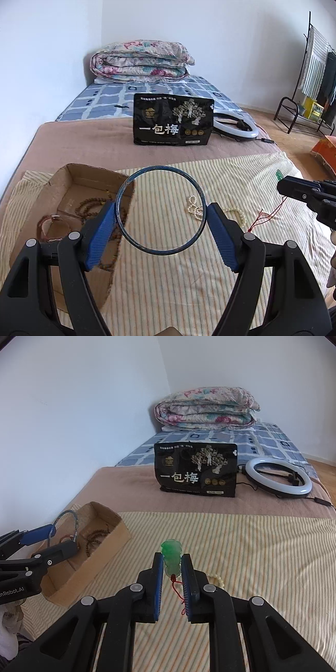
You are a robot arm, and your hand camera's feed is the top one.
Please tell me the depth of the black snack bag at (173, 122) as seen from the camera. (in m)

About 0.445 meters

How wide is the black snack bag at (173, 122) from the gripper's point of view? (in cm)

About 14.8 centimeters

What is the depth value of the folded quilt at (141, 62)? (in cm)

About 94.7 centimeters

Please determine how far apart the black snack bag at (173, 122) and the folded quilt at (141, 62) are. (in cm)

About 78.9 centimeters

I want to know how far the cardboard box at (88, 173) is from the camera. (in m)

About 0.306 meters

